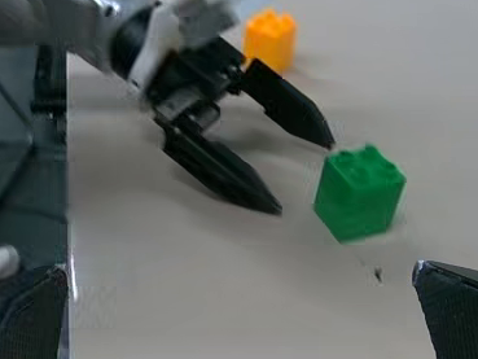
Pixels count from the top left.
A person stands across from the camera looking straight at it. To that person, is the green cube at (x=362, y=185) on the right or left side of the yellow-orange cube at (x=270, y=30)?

Left

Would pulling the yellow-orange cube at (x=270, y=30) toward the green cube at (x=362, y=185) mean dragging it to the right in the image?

Yes

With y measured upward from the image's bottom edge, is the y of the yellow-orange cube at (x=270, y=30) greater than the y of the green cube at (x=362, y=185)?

Yes

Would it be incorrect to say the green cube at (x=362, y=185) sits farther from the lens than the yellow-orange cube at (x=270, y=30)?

Yes

